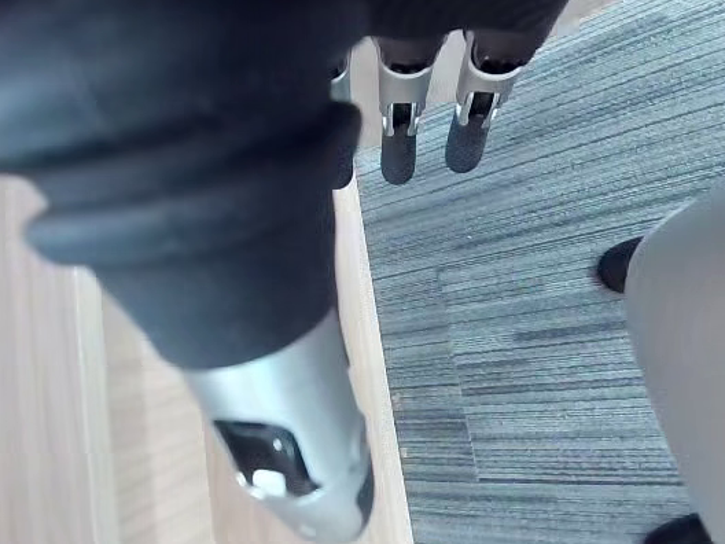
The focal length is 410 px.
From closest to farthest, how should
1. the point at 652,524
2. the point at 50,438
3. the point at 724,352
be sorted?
the point at 724,352 → the point at 50,438 → the point at 652,524

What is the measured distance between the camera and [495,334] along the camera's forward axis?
0.601 metres

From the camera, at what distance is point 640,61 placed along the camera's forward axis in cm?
53.2

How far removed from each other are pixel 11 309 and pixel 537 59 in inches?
26.47

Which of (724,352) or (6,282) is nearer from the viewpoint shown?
(724,352)

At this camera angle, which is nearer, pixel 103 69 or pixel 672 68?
pixel 103 69

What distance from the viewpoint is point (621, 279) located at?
1.708 feet

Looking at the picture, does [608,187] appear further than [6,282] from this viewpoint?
Yes

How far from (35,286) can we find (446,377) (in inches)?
20.33

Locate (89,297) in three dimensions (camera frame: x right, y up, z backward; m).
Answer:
(-0.197, -0.018, -0.294)

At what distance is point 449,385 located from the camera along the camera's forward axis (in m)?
0.627

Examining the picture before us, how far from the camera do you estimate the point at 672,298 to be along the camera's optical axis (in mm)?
184

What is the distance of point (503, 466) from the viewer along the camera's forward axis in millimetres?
591

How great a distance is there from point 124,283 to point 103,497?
0.306 m

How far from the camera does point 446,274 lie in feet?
2.081

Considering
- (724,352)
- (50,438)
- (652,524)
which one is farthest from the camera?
(652,524)

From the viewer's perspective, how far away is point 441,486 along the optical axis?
2.064 ft

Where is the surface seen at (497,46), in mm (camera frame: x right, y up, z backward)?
(37, 61, -114)

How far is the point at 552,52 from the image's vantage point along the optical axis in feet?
1.899

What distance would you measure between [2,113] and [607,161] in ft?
2.051

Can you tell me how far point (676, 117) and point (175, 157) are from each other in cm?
63.9

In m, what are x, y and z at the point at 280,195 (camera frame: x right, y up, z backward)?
(-0.011, 0.010, -0.053)

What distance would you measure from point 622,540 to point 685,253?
521 millimetres
